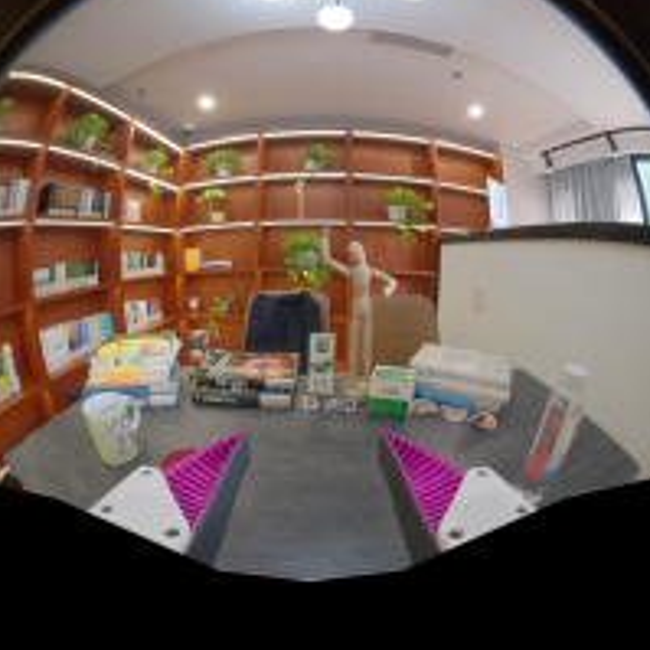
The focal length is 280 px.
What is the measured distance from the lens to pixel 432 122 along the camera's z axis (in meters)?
1.91

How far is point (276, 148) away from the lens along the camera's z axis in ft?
7.39

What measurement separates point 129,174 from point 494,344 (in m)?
2.46

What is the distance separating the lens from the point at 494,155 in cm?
203.1

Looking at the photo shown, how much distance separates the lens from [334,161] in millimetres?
2289

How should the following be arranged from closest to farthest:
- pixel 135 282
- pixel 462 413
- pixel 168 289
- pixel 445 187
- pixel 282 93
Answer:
pixel 462 413
pixel 282 93
pixel 135 282
pixel 445 187
pixel 168 289

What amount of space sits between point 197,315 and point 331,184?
175.4 centimetres

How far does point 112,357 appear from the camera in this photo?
523mm

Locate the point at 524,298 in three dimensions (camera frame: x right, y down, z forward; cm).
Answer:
(61.9, -7.8, 72.0)

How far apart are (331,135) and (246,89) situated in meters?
0.88

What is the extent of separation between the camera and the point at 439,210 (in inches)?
86.84

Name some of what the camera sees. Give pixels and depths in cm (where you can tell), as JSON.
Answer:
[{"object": "small green container", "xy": [390, 387], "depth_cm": 51.6}, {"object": "grey desk", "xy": [311, 514], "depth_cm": 29.4}, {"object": "white panel", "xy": [566, 311]}, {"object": "flat white box", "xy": [462, 377], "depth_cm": 53.7}, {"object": "small pale green cup", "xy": [115, 429], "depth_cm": 31.4}]

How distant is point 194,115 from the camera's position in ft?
5.79

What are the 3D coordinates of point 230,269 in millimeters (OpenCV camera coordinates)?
(-856, -505, 2459)

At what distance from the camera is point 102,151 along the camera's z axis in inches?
44.00

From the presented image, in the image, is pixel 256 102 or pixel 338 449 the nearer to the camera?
pixel 338 449

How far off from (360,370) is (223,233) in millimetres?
2322

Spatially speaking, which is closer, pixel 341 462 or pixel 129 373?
pixel 341 462
